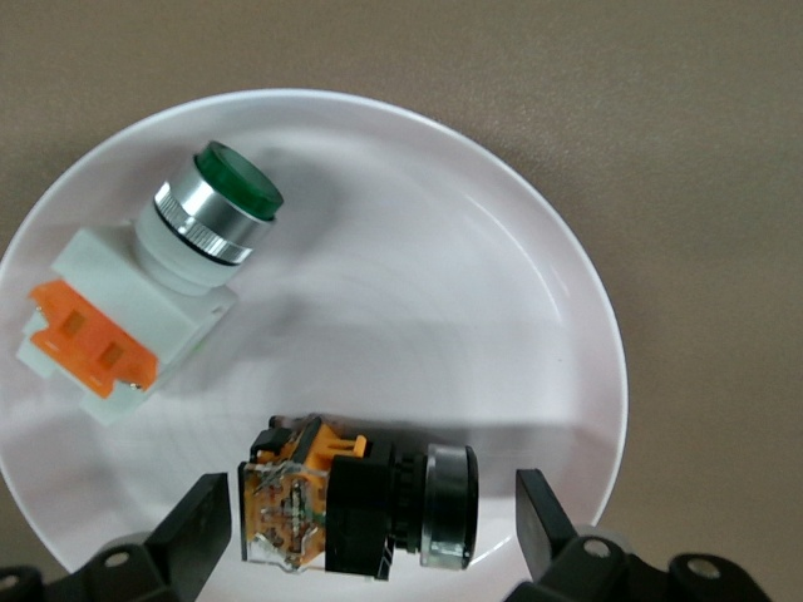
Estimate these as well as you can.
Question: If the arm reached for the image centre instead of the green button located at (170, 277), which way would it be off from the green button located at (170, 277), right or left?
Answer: right

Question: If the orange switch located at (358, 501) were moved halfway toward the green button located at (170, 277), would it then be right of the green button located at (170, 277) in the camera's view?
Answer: yes

